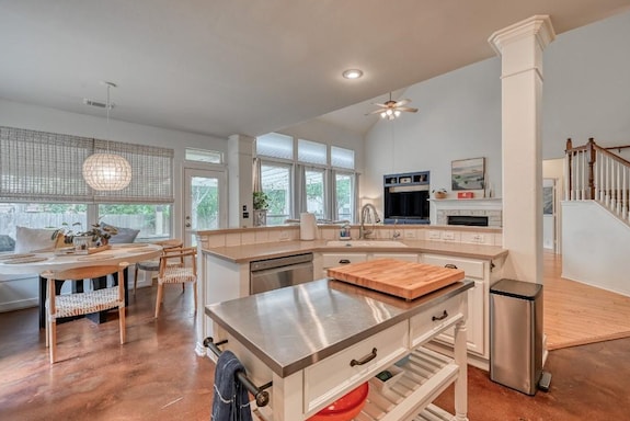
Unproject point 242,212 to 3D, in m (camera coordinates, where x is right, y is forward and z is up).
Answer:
(-1.33, 5.29, -0.03)

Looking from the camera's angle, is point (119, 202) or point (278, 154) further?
point (278, 154)

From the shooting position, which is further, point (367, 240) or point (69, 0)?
point (367, 240)

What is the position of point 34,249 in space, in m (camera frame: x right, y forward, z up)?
(-3.18, 3.34, -0.44)

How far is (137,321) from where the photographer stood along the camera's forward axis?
305 cm

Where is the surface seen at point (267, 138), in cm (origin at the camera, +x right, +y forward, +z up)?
(-103, 629, 159)

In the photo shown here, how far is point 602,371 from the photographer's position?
1.99 metres

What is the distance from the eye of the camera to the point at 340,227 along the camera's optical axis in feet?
9.89

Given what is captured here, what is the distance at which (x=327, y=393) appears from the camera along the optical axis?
79 centimetres

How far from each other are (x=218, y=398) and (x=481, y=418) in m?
1.59

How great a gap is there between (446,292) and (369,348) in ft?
1.42

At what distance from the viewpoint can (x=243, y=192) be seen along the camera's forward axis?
5.27m

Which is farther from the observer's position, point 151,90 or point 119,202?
point 119,202

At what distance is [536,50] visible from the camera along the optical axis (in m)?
1.97

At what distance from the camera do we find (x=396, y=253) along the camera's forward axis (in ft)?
7.61

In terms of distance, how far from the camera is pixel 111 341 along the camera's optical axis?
8.61ft

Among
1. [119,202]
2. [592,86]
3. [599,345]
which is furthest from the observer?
[592,86]

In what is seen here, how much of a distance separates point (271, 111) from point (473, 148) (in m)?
4.87

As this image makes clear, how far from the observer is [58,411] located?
175cm

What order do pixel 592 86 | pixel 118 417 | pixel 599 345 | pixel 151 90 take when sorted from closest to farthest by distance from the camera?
pixel 118 417 < pixel 599 345 < pixel 151 90 < pixel 592 86

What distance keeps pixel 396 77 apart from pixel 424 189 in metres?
4.90

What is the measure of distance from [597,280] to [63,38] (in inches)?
259

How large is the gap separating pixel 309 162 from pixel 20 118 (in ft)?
16.2
